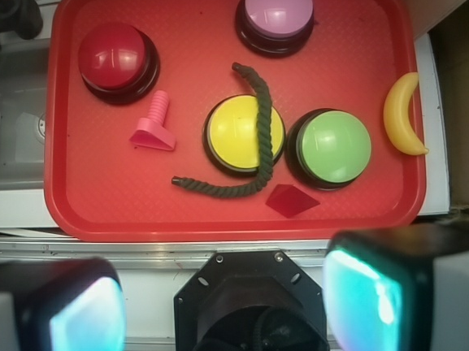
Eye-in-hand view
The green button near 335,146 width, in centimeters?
7.3
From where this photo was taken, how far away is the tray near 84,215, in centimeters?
28.5
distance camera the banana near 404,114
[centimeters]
28.6
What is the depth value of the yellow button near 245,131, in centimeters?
25.4
